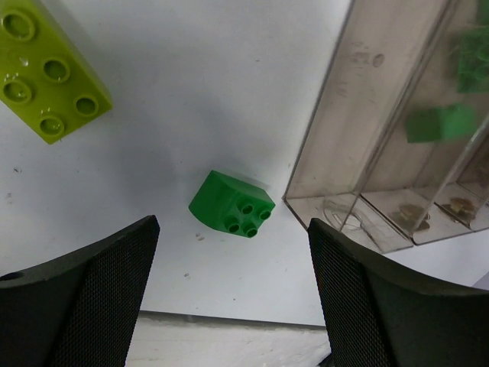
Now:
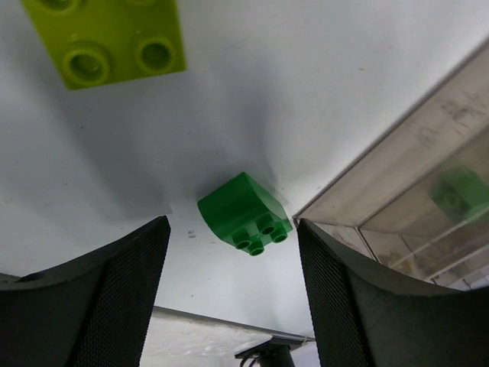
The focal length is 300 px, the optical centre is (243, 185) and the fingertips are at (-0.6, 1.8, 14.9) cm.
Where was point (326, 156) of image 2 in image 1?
[276, 136]
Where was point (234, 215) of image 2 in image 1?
[219, 207]
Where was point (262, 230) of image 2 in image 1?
[242, 210]
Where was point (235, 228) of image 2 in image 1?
[222, 217]
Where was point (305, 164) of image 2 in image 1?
[262, 148]
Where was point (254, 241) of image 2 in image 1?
[247, 224]
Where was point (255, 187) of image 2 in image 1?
[226, 179]
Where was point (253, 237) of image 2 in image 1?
[242, 221]
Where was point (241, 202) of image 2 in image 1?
[220, 195]
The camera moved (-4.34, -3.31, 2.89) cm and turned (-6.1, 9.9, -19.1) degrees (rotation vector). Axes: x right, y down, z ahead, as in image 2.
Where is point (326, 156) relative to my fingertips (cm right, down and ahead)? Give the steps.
In image 1: (276, 136)
Lens distortion: small
Corrected for the turn = (276, 136) rotated by (6.1, -9.9, 19.1) degrees = (245, 109)
Shift in x = 245 - 326 = -81 px
Pixels from centre = 245 - 243 = 2 px
Depth = (focal length × move right - pixels from centre × move ahead) / shift = (300 × (-4.34) - 2 × 2.89) / (-81) = (-1302 - 5.78) / (-81) = -1307.78 / (-81) = 16.1 cm
Right of the camera = (x - centre x) × depth / focal length = (326 - 243) × 16.1 / 300 = 4.5 cm
Down from the camera = (y - centre y) × depth / focal length = (156 - 185) × 16.1 / 300 = -1.6 cm
Offset = (right, down, depth) - fingertips = (4.5, -1.6, 16.1) - (-0.6, 1.8, 14.9) = (5.1, -3.4, 1.2) cm
Would closing now pinch that exact spot? no
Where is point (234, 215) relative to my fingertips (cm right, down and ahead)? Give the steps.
In image 1: (219, 207)
Lens distortion: small
Corrected for the turn = (219, 207) rotated by (6.1, -9.9, 19.1) degrees = (166, 158)
Shift in x = 166 - 234 = -68 px
Pixels from centre = 166 - 243 = -77 px
Depth = (focal length × move right - pixels from centre × move ahead) / shift = (300 × (-4.34) - (-77) × 2.89) / (-68) = (-1302 - (-222.53)) / (-68) = -1079.47 / (-68) = 15.9 cm
Right of the camera = (x - centre x) × depth / focal length = (234 - 243) × 15.9 / 300 = -0.5 cm
Down from the camera = (y - centre y) × depth / focal length = (215 - 185) × 15.9 / 300 = 1.6 cm
Offset = (right, down, depth) - fingertips = (-0.5, 1.6, 15.9) - (-0.6, 1.8, 14.9) = (0.1, -0.2, 1.0) cm
Would closing now pinch that exact spot? maybe
